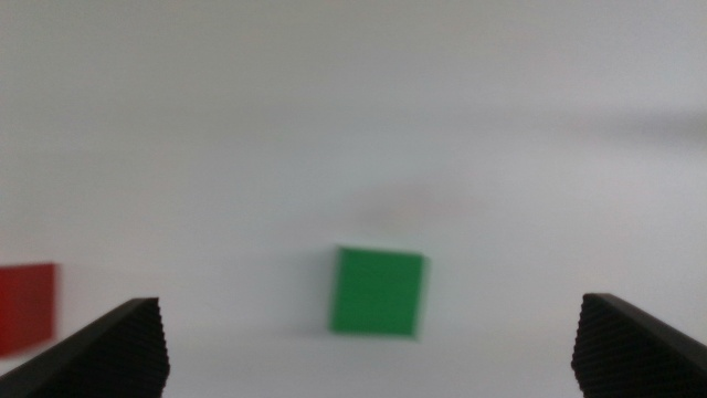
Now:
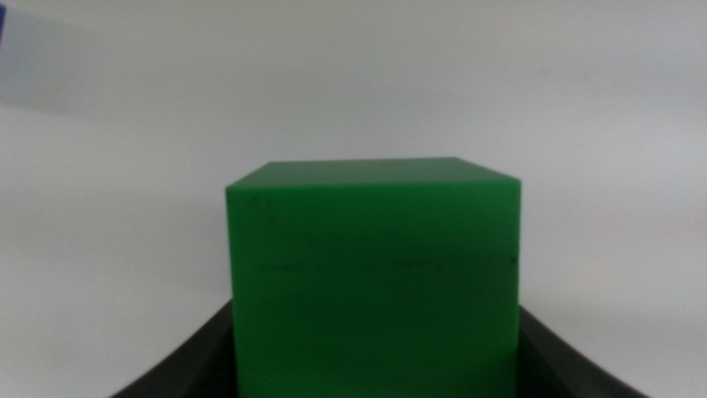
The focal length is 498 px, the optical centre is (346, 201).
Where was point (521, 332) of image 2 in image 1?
on the gripper
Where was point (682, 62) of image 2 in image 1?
[282, 110]
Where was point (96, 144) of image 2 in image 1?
out of view
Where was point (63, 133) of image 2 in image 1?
out of view
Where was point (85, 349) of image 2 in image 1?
out of view
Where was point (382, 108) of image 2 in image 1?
[35, 176]
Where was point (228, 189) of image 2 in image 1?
moved
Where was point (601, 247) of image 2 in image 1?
[233, 265]
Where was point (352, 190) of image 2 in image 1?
moved
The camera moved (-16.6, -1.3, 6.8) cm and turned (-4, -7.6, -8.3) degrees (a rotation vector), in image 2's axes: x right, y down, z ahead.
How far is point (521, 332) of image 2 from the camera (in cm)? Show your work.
Same point in image 1: it moves with the camera, so can't triangulate
Estimated depth ≈ 9.6 cm
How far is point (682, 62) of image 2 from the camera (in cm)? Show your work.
Same point in image 1: (282, 110)
Lens distortion: small
Corrected for the turn = (282, 110) rotated by (4, 7.6, 8.3) degrees = (364, 71)
Disparity in x = 364 − 682 = -318 px
Pixels from centre = 364 − 346 = 18 px
Depth = (focal length × move right − pixels from centre × move ahead) ÷ disparity = (498 × (-16.6) − 18 × 6.8) ÷ (-318) = (-8266.8 − 122.4) ÷ (-318) = -8389.2 ÷ (-318) = 26.4 cm
